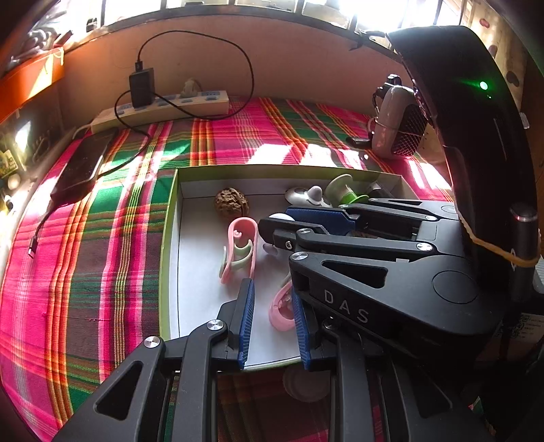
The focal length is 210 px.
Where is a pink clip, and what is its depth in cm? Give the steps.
Position in the image: (242, 229)
Edge pixels: (223, 249), (256, 253)
Size in pixels = √((256 - 223)² + (253 - 249)²) = 33 px
Real size ≈ 2.2 cm
Distance = focal length · real size / size in pixels = 210 · 2.2 / 33 = 14.0 cm
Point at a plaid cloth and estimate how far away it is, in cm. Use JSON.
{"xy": [97, 261], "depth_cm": 12.8}
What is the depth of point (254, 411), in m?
0.09
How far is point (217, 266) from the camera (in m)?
0.14
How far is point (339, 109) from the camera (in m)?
0.44
